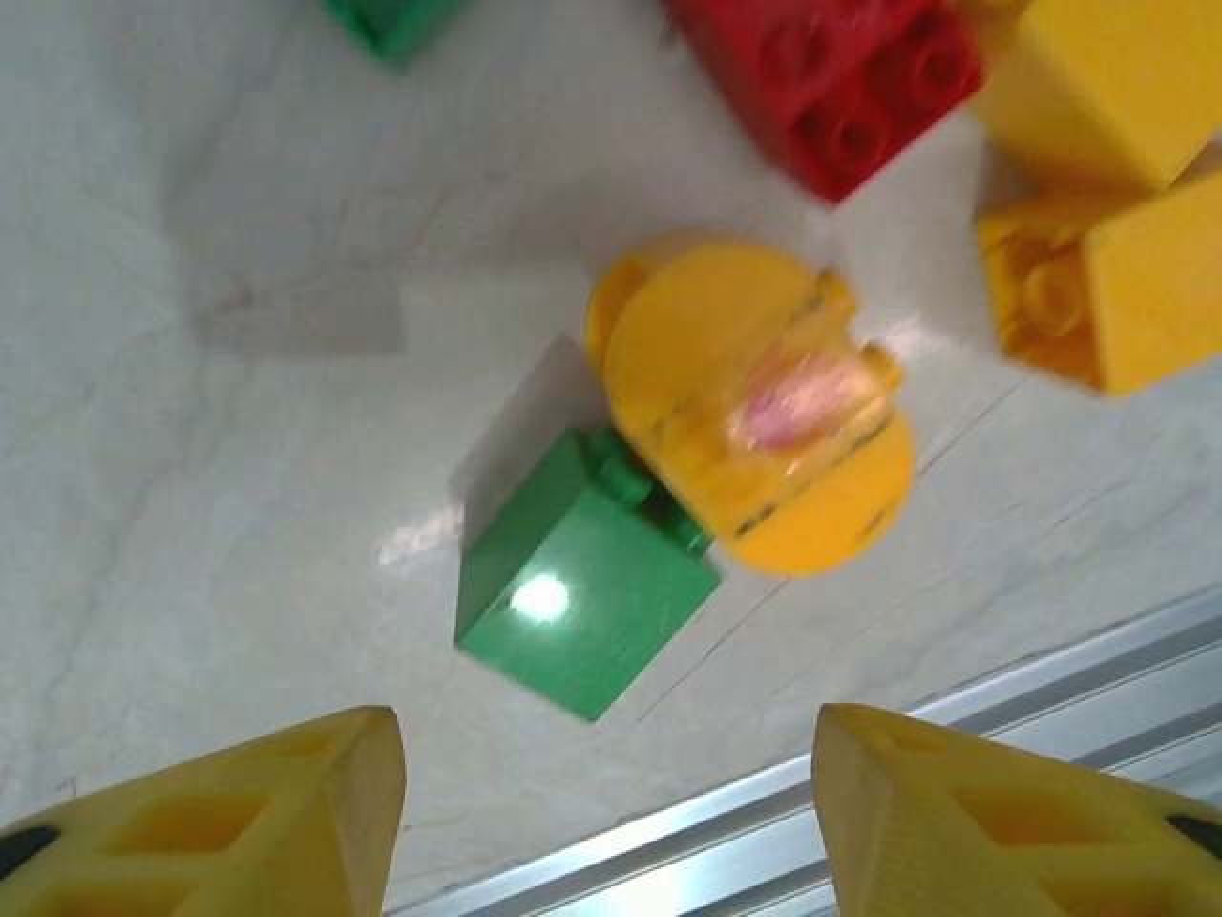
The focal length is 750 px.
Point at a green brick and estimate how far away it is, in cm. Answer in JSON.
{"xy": [583, 597], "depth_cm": 13.4}
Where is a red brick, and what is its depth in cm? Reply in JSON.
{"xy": [831, 77], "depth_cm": 11.6}
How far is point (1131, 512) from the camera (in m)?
0.179
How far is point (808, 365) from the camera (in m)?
0.119
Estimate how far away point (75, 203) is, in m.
0.126
